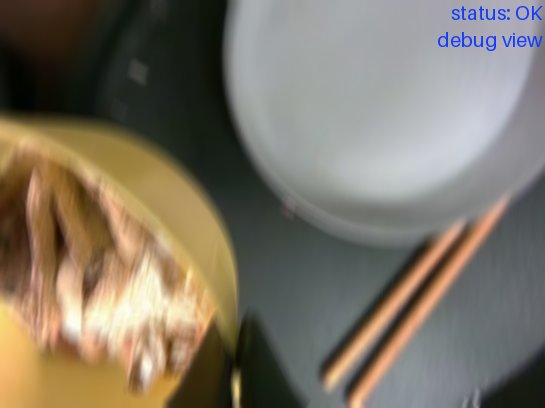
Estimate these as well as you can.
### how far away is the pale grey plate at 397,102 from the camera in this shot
roughly 22.1 centimetres

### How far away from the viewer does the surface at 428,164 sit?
roughly 23.1 centimetres

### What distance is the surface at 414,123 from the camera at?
roughly 22.5 centimetres

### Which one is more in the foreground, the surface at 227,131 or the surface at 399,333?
the surface at 227,131

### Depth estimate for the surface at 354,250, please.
roughly 23.8 centimetres

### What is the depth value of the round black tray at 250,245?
roughly 22.9 centimetres

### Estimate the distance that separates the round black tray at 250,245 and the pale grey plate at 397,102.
roughly 12.1 centimetres

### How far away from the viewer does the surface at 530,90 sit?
roughly 22.8 centimetres

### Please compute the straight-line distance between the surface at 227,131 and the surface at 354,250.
roughly 10.9 centimetres

